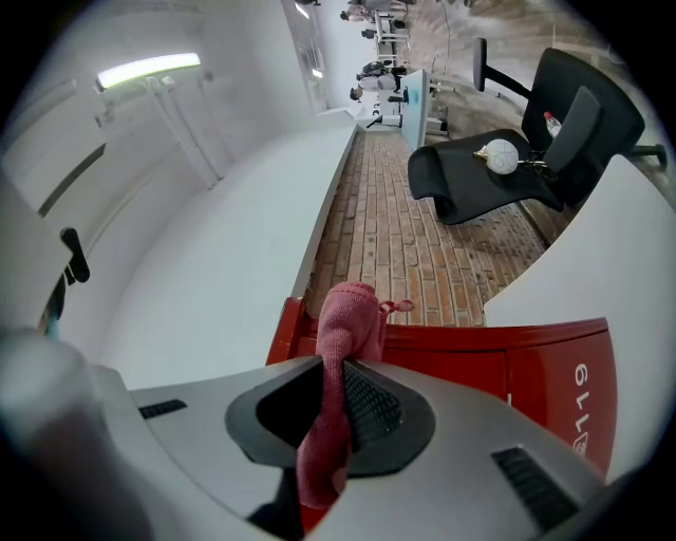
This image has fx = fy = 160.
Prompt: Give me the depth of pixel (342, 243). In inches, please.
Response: about 29.6 in

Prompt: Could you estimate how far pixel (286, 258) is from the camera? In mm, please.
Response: about 568 mm

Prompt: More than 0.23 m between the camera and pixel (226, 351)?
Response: yes

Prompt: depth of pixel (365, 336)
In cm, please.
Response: about 10.7 cm

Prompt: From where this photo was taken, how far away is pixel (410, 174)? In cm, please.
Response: about 69.2 cm

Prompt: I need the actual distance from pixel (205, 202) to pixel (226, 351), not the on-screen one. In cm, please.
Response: about 146.2 cm

